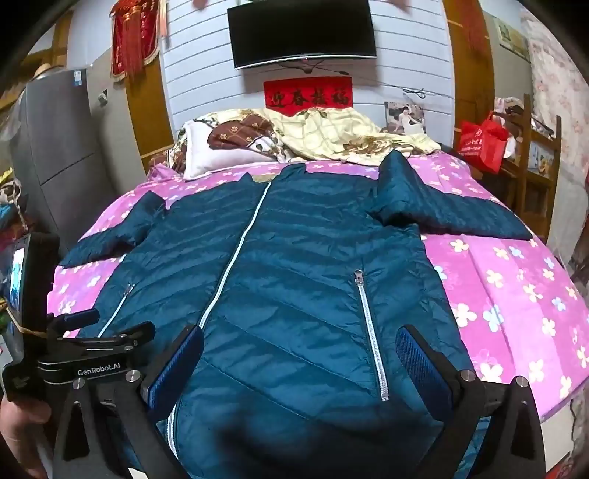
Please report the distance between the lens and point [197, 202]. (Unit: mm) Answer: 521 millimetres.
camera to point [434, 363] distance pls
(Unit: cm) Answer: 7.1 centimetres.
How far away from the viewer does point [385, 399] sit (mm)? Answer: 153 millimetres.
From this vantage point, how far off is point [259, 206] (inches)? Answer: 18.9 inches.
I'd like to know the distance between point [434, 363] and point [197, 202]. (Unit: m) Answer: 0.576 metres.
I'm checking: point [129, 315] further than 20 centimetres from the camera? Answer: Yes.
